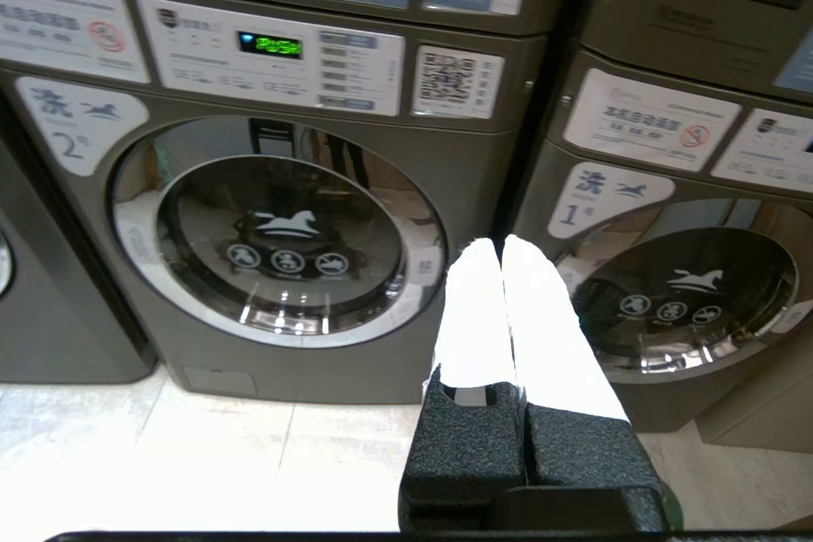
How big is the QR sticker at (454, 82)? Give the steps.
True span ≈ 10.1 cm
Opposite edges: (416, 79), (497, 87)
Span in pixels = √((497 − 416)² + (87 − 79)²) = 81 px
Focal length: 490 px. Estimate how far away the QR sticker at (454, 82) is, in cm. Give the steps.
Distance from the camera = focal length × true span / span in pixels = 490 × 10.1 / 81 = 61.1 cm
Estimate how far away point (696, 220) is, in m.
0.746
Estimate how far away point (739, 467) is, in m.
1.361
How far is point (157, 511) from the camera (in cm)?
105.6
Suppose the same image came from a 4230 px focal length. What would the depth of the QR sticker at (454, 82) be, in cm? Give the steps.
Distance from the camera = focal length × true span / span in pixels = 4230 × 10.1 / 81 = 527.4 cm
